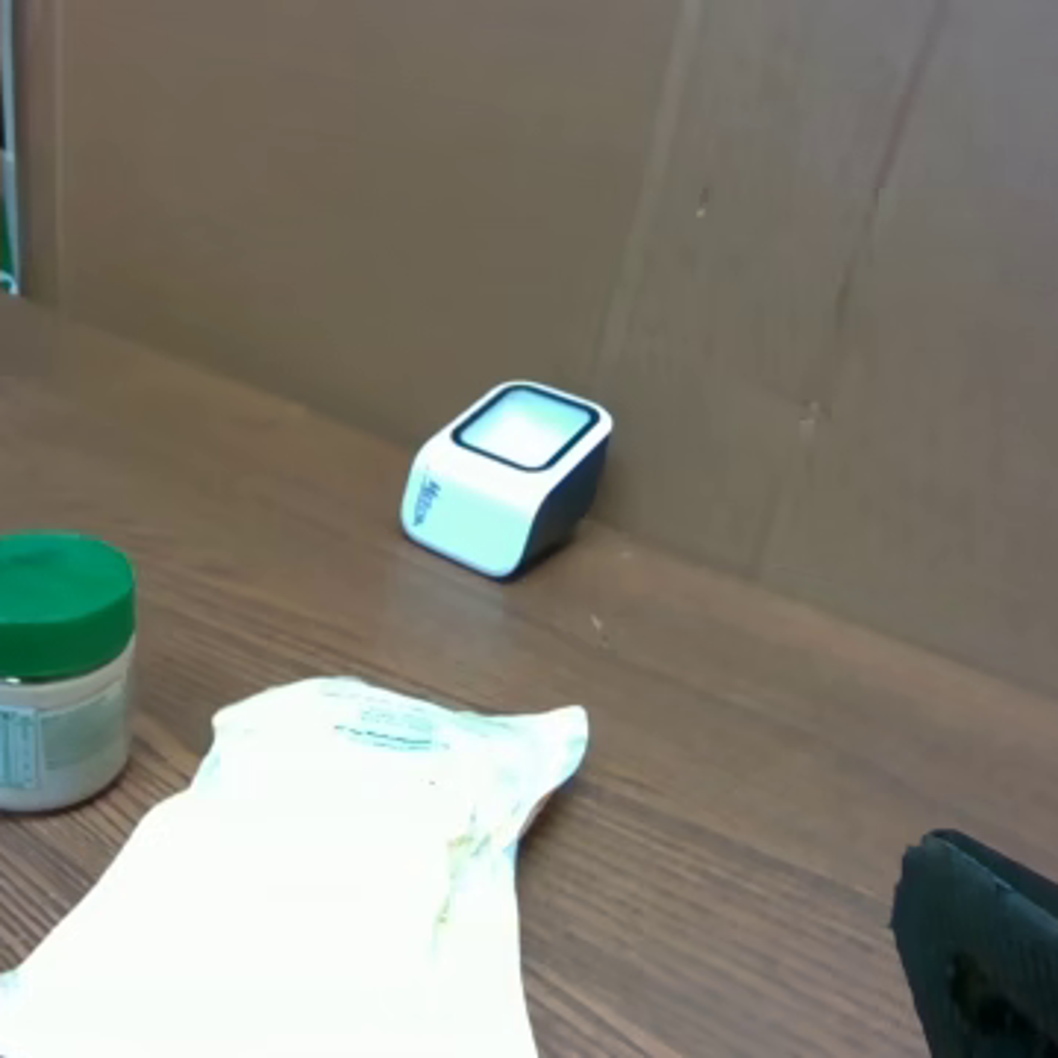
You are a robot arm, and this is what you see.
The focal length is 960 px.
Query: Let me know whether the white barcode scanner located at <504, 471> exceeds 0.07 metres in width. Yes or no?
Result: yes
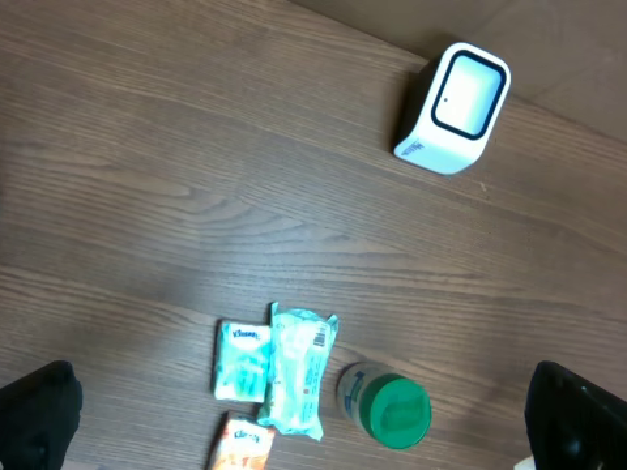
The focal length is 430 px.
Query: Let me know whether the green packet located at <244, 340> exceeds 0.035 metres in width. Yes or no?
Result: yes
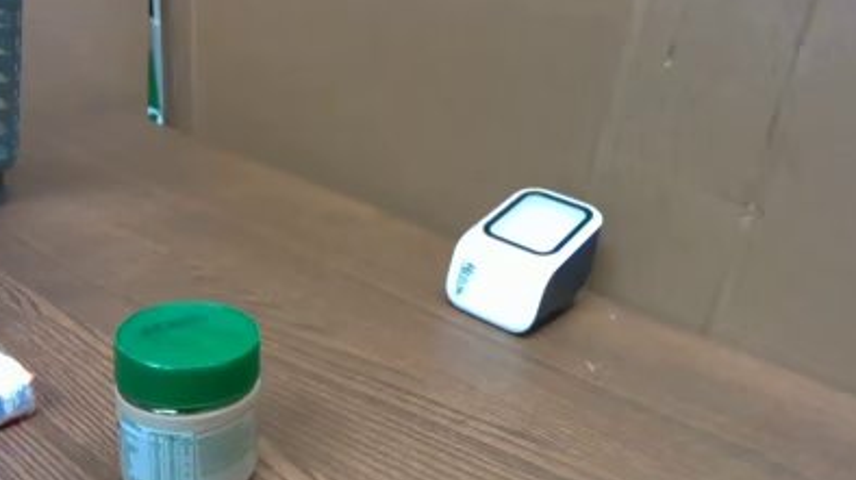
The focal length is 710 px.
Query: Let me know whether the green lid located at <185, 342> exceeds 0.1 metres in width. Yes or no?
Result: no
